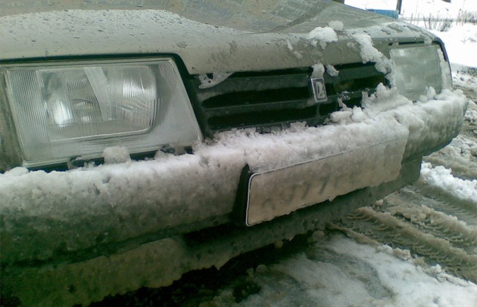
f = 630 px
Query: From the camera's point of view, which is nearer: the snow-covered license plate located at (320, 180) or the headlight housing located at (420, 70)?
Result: The closer one is the snow-covered license plate.
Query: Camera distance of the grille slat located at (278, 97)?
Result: Looks like 147.1 centimetres.
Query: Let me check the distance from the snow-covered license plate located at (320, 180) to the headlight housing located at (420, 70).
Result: They're about 60.8 centimetres apart.
